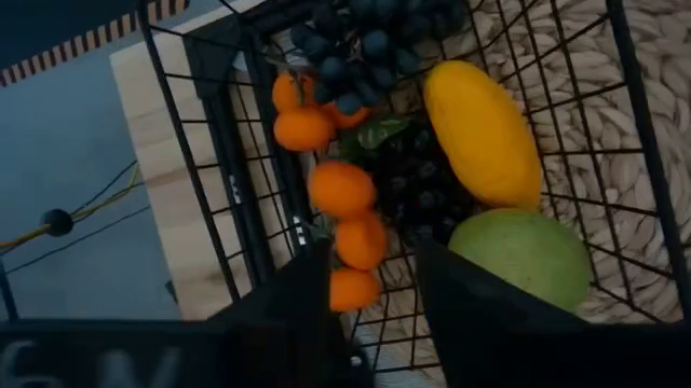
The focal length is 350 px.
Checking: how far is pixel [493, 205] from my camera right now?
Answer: 8.8 inches or so.
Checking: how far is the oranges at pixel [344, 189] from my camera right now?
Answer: About 9.1 inches.
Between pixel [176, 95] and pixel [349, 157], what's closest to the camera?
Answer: It looks like pixel [349, 157] is nearer.
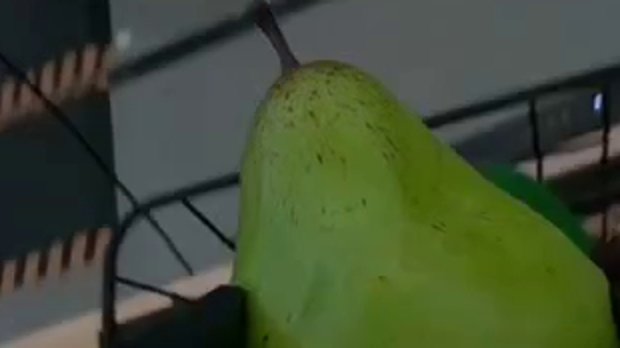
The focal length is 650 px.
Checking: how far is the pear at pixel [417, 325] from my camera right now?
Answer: 3.3 inches or so.
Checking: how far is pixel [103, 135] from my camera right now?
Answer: About 64.9 inches.
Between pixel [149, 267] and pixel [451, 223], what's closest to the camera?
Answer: It looks like pixel [451, 223] is nearer.
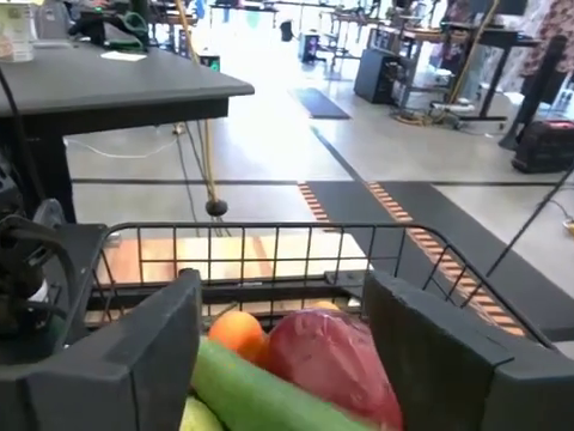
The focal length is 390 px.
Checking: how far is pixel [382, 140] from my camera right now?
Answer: 140.4 inches or so.
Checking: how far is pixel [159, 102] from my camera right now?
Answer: About 24.6 inches.
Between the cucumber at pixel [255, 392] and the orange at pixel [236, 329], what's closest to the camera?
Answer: It looks like the cucumber is nearer.
